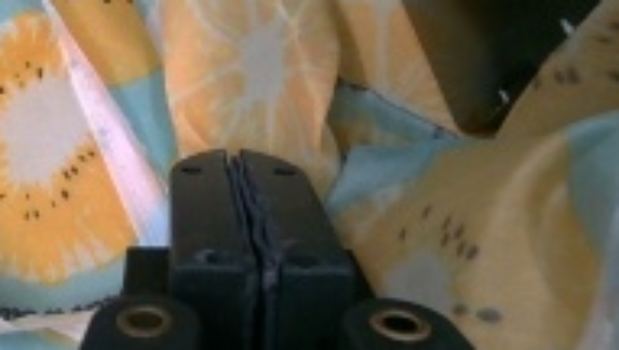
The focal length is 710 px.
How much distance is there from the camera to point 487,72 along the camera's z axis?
0.11 meters

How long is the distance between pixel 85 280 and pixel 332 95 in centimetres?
4.9

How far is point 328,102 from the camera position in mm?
94

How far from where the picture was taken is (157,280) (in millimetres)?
80

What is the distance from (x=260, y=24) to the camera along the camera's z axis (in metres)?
0.09

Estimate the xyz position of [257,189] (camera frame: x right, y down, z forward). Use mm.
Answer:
(-7, 2, 86)

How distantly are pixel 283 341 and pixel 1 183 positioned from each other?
6.2 centimetres

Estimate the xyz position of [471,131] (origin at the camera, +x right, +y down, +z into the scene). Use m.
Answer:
(0.024, -0.007, 0.114)

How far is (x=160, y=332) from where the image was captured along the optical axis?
6.7cm

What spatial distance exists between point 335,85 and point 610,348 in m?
0.04

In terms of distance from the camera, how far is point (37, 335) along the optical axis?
0.10m

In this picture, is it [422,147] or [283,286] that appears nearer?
[283,286]

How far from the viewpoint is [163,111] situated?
0.10 m

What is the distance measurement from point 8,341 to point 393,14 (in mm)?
83

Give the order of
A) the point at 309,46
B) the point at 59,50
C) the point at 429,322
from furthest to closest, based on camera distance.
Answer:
1. the point at 59,50
2. the point at 309,46
3. the point at 429,322

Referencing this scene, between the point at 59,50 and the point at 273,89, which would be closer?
the point at 273,89

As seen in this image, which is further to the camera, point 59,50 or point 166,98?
point 59,50

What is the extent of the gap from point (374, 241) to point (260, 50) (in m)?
0.03

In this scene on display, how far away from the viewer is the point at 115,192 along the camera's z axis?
0.11m

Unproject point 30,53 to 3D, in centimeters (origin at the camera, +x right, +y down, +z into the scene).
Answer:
(-4.9, -2.1, 11.7)

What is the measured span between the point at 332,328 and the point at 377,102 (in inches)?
1.38

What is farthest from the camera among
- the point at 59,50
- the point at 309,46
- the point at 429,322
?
the point at 59,50

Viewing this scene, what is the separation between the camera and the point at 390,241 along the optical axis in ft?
0.29
